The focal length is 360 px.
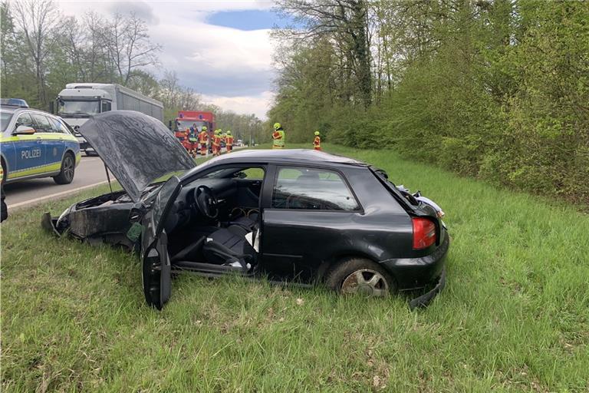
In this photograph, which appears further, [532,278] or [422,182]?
[422,182]

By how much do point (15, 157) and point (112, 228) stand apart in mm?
5171

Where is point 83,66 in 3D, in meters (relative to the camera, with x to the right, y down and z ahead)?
(-23.63, -14.54, 40.75)

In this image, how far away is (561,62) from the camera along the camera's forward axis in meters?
6.38

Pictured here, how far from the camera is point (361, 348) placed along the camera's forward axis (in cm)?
243

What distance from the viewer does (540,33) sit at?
6.65 metres

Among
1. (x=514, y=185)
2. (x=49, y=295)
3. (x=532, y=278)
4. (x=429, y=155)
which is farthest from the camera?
(x=429, y=155)

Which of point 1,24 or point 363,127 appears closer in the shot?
point 363,127

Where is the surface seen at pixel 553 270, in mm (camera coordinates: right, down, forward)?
(2641, 755, 3719)

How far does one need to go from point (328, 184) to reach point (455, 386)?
1.70m

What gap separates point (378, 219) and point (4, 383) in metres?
2.59

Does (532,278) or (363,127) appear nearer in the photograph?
(532,278)

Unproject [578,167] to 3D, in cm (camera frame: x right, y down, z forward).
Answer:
(525, -53, 673)

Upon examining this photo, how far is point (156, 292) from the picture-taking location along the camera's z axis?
9.08 ft

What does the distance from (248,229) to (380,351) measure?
1.97m

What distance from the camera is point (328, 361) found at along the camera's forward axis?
2295mm

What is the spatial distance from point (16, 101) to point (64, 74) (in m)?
32.0

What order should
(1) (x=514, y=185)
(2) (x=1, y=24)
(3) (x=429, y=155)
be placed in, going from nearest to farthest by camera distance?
1. (1) (x=514, y=185)
2. (3) (x=429, y=155)
3. (2) (x=1, y=24)

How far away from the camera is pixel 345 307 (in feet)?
9.52

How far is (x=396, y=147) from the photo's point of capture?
16.5 meters

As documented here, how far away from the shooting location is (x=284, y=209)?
3119 millimetres

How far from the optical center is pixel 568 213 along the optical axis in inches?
231

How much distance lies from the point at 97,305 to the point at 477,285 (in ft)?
10.6
